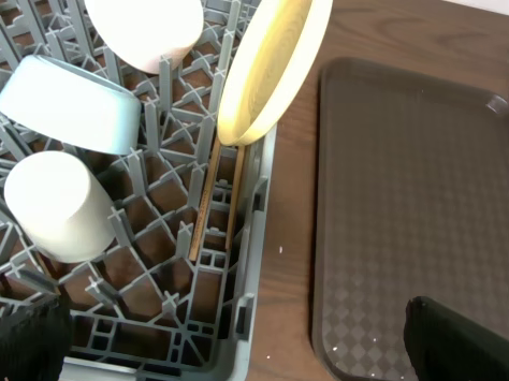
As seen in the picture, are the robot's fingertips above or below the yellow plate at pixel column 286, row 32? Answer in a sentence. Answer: The robot's fingertips appear below the yellow plate at pixel column 286, row 32 in the picture.
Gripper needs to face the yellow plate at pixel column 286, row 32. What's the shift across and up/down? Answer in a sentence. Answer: I'd say 5.0 cm to the right and 6.4 cm up.
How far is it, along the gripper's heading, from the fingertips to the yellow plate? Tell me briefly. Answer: About 30.0 cm.
